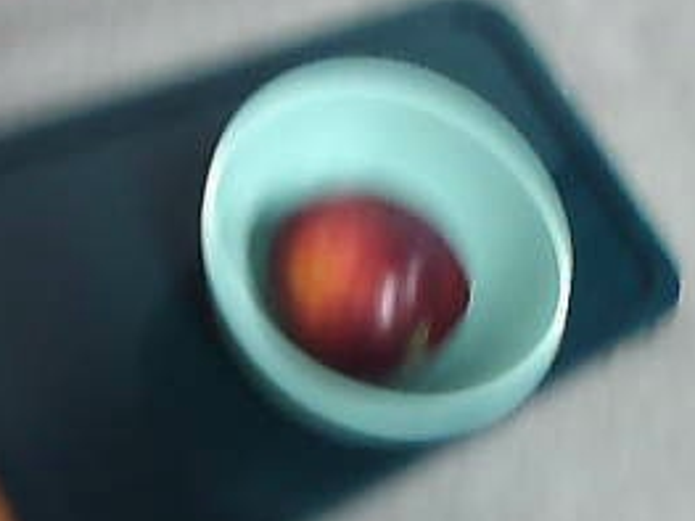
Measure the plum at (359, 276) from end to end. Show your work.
Real span ≈ 6.0 cm
Edge pixels: (304, 205), (416, 349)
Span in the image = √((416 − 304)² + (349 − 205)²) = 182 px
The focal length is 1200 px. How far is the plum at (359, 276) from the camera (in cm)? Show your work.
Distance = focal length × real span ÷ span in the image = 1200 × 6.0 ÷ 182 = 39.6 cm
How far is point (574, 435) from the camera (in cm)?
44.9
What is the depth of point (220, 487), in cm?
38.3
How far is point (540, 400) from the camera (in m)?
0.449
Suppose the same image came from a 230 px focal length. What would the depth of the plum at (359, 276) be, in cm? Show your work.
Distance = focal length × real span ÷ span in the image = 230 × 6.0 ÷ 182 = 7.6 cm
